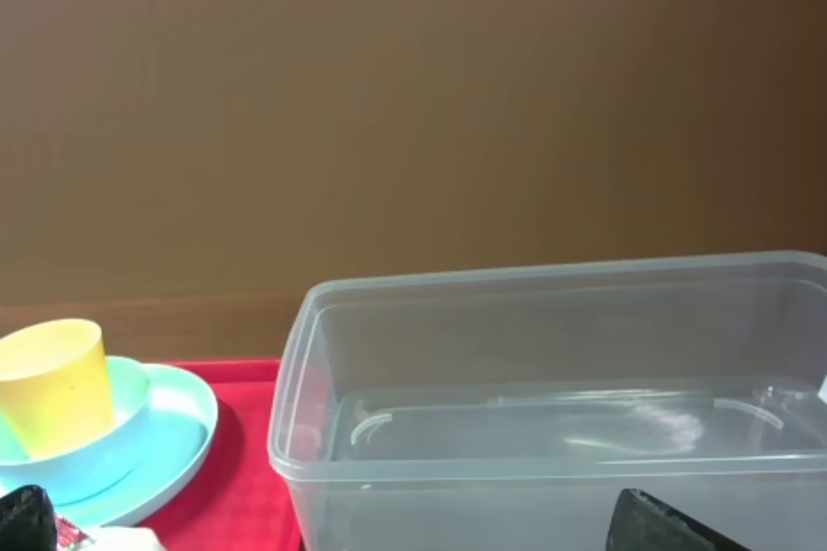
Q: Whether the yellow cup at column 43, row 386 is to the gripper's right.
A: nope
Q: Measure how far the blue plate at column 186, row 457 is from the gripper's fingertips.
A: 0.306 m
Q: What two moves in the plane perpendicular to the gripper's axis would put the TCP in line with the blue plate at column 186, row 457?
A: left: 0.097 m, down: 0.178 m
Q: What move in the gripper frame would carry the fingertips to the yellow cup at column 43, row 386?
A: left: 0.170 m, down: 0.114 m, forward: 0.214 m
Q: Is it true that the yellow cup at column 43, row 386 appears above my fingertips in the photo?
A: yep
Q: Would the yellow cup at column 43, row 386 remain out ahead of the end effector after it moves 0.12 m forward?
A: yep
